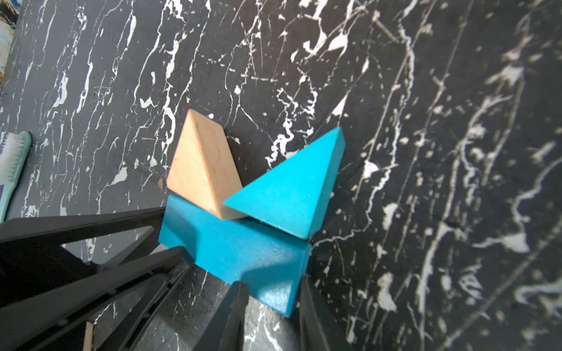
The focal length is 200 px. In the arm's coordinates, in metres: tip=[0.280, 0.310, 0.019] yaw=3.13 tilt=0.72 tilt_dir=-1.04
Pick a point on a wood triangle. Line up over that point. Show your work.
Wood triangle: pixel (201, 170)
Spot straight below the gripper: (274, 290)
Gap right in the picture ≈ -0.030 m
Gap up in the picture ≈ 0.053 m
Picture right, in the arm's axes = (cos(yaw), sin(yaw)) = (cos(3.13), sin(3.13)) = (-1.000, 0.012)
Picture up, in the arm's axes = (-sin(yaw), cos(yaw)) = (-0.012, -1.000)
Move = gap right · picture right + gap up · picture up = -0.030 · (-1.000, 0.012) + 0.053 · (-0.012, -1.000) = (0.029, -0.053) m
New position = tip + move = (0.280, 0.310) + (0.029, -0.053) = (0.309, 0.257) m
Distance to move = √(0.029² + (-0.053)²) = 0.060 m
Lined up before moving (within 0.02 m)? 0.060 ≥ 0.02, so no
